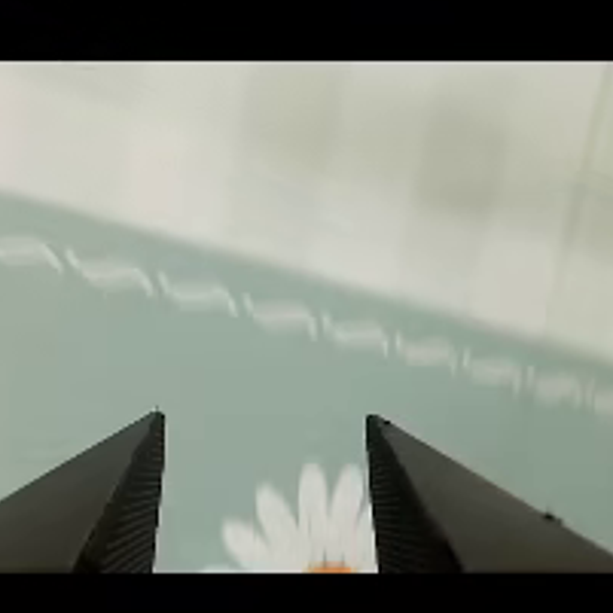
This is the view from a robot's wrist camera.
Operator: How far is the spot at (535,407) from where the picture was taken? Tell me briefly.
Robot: Its depth is about 33.9 cm.
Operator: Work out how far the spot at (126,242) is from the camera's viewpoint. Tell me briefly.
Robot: It's about 27.1 cm away.
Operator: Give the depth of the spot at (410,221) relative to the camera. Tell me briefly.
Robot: About 30.7 cm from the camera.
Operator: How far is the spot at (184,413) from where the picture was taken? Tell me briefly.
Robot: 28.5 cm.
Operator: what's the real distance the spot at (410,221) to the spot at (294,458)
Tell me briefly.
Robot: Around 11.0 cm.
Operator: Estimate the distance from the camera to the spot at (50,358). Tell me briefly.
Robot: Approximately 26.6 cm.
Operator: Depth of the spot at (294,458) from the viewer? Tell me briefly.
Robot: Its depth is about 30.2 cm.
